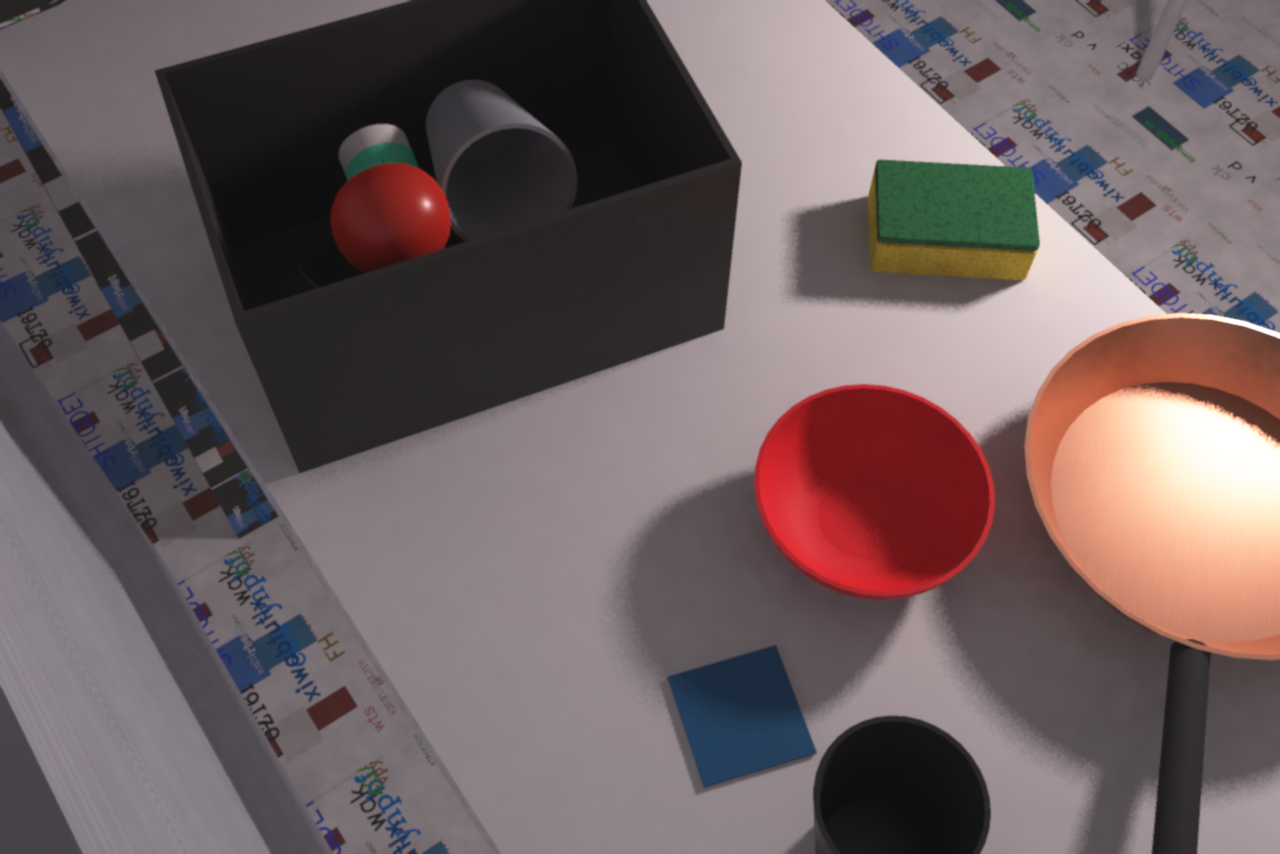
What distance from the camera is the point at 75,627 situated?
544 millimetres

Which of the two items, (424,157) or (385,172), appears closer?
(385,172)

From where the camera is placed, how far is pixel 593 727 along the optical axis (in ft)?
2.621

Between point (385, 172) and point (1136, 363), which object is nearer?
point (385, 172)

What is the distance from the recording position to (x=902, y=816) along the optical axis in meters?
0.770

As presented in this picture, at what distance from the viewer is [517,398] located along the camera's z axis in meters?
0.912

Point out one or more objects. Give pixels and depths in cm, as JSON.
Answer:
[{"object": "sponge", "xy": [952, 219], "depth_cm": 94.3}, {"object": "bowl", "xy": [873, 491], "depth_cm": 87.5}]

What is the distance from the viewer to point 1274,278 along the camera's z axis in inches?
81.62

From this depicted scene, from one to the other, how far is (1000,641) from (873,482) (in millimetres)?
127

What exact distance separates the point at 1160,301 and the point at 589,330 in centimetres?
142.9

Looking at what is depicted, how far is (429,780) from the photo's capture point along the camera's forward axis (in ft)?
5.486

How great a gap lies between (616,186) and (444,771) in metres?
0.442

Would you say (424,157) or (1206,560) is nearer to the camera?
(1206,560)

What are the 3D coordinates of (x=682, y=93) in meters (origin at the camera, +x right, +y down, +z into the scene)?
(0.026, -0.205, 0.843)

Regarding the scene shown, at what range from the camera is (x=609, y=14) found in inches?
36.73

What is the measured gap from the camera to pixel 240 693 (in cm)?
171.4

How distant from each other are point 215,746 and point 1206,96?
1.989 m

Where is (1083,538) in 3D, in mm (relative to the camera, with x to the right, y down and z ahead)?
(278, 70, 860)
